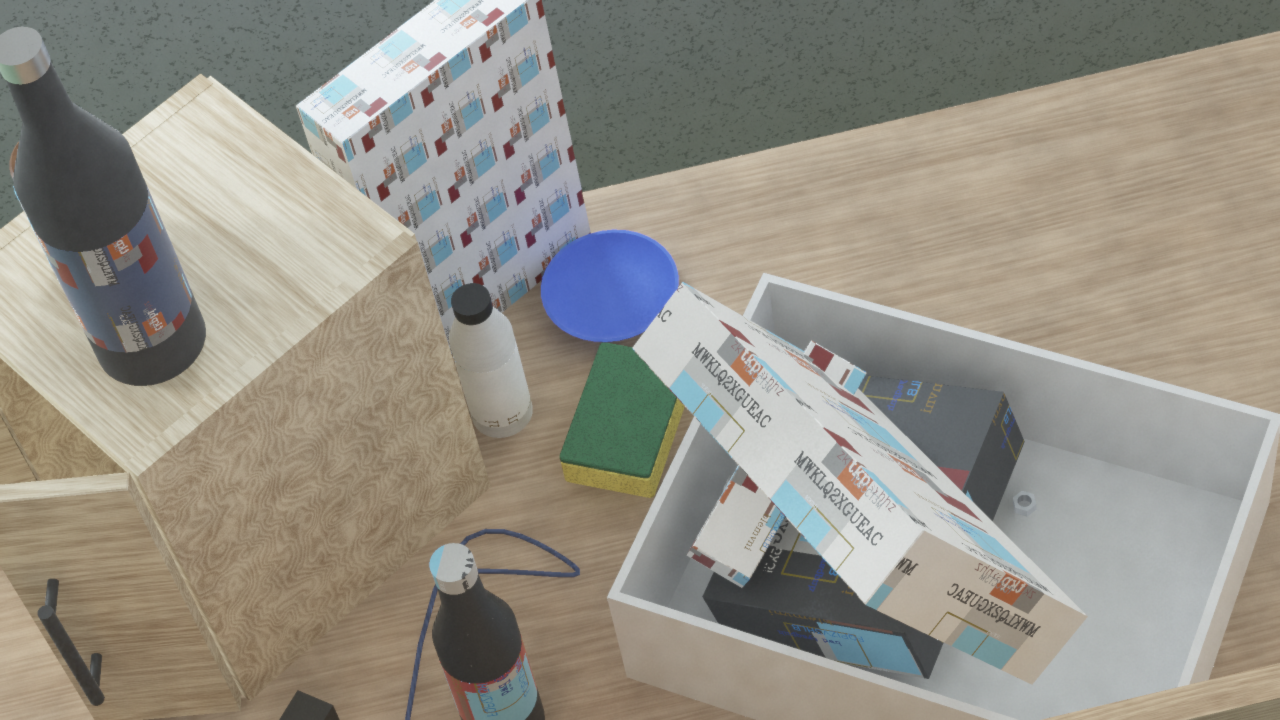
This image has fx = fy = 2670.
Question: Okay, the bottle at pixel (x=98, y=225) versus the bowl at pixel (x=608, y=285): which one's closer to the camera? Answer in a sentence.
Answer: The bottle sits closer.

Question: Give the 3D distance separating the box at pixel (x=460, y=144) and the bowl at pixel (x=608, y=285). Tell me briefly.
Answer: Estimated: 0.8 ft.

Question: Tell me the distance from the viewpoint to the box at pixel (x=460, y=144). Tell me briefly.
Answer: Depth: 6.6 ft.

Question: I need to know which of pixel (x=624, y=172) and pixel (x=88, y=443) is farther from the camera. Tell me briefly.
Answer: Pixel (x=624, y=172).

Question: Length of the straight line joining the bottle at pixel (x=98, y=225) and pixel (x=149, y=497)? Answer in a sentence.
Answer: It's about 0.7 ft.

